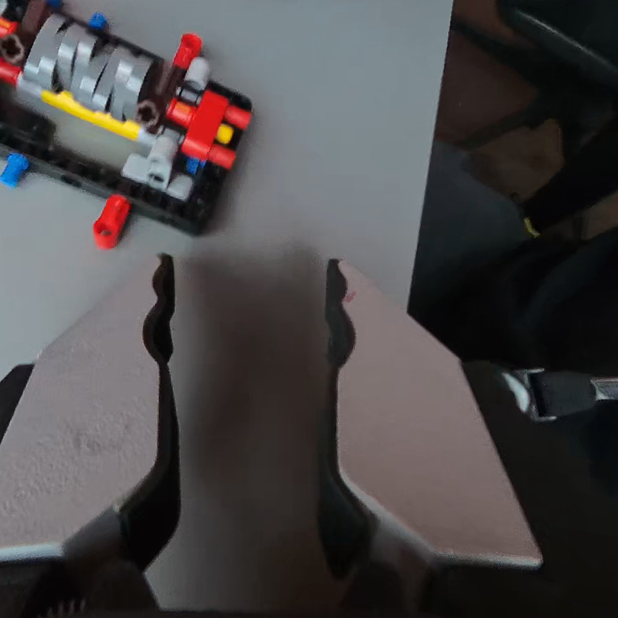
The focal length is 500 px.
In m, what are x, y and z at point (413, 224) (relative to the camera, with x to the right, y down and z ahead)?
(0.040, -0.034, 0.208)

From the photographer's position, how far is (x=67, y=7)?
16.7 cm

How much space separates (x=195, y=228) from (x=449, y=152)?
0.29 meters

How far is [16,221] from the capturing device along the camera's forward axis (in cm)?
14.2

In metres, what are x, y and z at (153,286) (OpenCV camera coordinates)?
(-0.037, -0.005, 0.113)

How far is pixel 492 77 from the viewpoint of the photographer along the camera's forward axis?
1318 mm

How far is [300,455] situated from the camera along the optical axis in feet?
0.53

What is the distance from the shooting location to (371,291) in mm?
117

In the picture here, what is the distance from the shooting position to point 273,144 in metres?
0.19

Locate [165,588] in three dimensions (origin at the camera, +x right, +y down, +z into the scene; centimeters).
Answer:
(-4.1, 7.8, 13.5)

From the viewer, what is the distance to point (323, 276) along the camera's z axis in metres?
0.18

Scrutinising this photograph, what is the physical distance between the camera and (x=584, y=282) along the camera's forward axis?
0.857 feet

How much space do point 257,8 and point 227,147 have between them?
0.09 m

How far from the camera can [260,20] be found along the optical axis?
203mm
